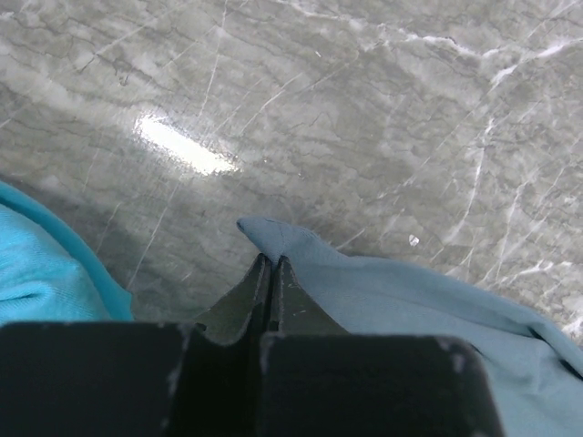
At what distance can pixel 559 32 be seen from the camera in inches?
9.03

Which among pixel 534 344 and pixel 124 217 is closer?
pixel 124 217

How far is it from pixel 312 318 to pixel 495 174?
7.90 inches

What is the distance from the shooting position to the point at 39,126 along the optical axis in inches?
6.96

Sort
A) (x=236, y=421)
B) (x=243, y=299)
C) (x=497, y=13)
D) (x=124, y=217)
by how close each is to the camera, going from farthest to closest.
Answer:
(x=497, y=13) > (x=124, y=217) > (x=243, y=299) > (x=236, y=421)

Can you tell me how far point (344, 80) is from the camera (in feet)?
0.671

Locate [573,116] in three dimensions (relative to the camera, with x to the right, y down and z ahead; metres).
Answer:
(0.190, -0.070, 0.237)

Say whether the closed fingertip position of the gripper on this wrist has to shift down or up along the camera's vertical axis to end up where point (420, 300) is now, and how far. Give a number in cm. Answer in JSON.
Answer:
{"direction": "down", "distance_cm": 3.2}

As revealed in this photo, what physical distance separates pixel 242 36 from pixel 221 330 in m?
0.171

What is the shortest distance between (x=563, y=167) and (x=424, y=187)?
0.105 metres

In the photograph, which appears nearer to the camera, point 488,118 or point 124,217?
point 124,217

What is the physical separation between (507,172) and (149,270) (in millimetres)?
229

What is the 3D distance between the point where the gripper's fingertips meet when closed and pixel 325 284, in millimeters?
68

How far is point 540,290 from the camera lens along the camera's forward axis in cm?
24.3

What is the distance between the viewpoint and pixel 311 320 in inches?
3.23

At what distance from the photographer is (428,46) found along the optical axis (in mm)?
213

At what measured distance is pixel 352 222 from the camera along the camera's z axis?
0.697 ft

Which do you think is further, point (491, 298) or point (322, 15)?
point (491, 298)

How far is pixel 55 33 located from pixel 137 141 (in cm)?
6.4

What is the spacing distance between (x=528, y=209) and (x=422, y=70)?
11.8 centimetres

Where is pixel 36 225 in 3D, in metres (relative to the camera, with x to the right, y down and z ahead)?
(-0.076, 0.001, 0.106)

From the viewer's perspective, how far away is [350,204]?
0.693 feet

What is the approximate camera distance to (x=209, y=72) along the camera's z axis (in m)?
0.190

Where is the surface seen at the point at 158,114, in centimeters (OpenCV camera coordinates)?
(-6.9, -5.6, 18.7)

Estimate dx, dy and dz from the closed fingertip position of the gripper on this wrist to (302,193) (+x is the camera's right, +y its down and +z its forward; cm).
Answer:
(1.3, -3.3, 5.6)

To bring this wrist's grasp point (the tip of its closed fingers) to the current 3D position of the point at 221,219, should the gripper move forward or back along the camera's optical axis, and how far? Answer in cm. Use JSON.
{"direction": "forward", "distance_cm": 4.8}

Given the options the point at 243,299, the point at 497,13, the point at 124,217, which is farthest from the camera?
the point at 497,13
